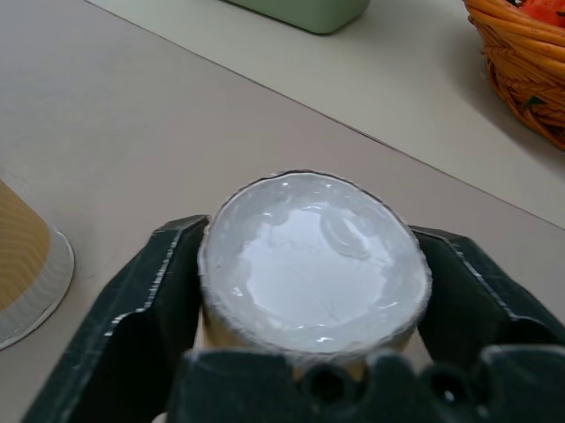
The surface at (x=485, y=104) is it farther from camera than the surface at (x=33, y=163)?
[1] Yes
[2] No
[1]
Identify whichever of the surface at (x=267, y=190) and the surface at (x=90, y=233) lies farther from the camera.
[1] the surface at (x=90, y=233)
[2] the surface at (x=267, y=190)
[1]
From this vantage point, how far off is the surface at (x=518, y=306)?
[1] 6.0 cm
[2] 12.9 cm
[1]
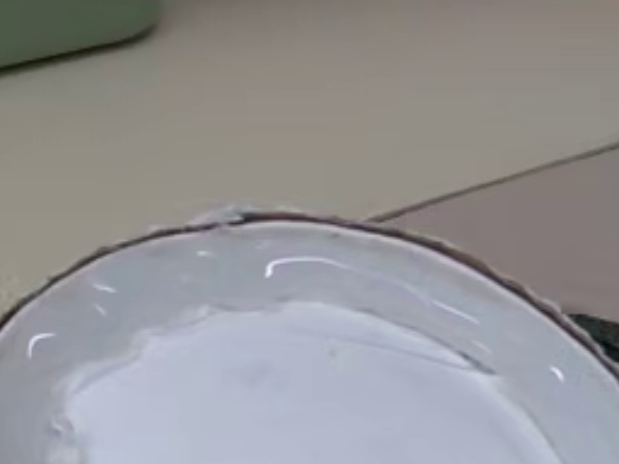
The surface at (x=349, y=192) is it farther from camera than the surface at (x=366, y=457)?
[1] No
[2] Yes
[2]
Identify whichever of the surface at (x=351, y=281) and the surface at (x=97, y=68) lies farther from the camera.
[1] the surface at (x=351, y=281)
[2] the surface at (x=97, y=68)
[2]
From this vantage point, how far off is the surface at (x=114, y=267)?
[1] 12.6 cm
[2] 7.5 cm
[2]
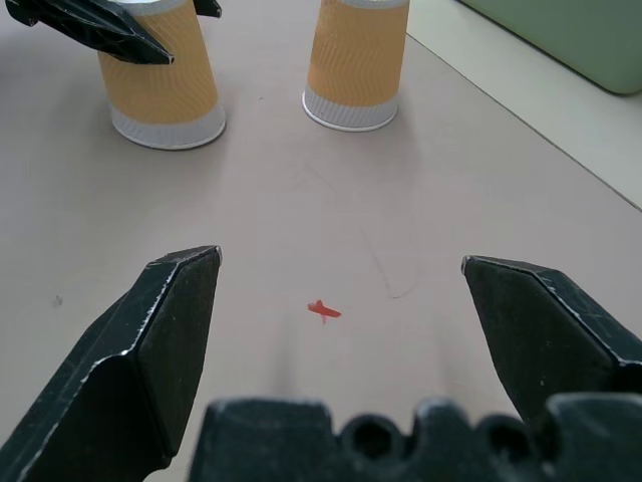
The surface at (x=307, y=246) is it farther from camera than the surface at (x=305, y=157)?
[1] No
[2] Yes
[1]
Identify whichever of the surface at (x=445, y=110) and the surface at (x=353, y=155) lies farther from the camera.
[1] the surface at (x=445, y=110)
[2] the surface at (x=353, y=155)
[1]
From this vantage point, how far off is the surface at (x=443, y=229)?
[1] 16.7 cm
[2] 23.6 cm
[2]
